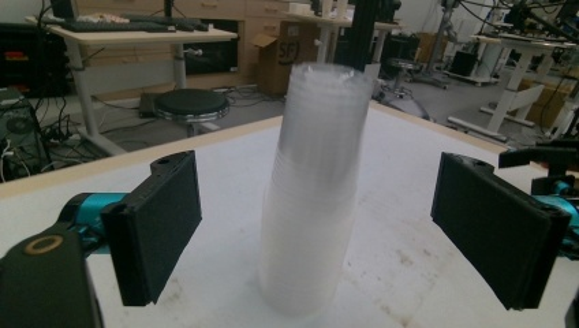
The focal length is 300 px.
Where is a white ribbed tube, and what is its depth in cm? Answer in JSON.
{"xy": [310, 194], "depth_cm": 18.5}
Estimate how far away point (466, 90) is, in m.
4.050
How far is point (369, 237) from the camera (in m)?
0.326
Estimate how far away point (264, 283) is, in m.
0.240
